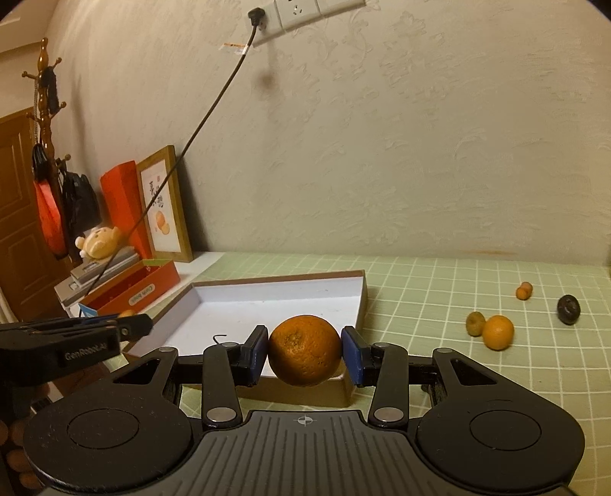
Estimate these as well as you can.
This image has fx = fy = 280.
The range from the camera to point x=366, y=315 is 39 cm.
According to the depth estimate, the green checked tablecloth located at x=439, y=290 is 40 cm from the camera.
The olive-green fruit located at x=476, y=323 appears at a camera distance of 29 cm.
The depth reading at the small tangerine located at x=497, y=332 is 25 cm.
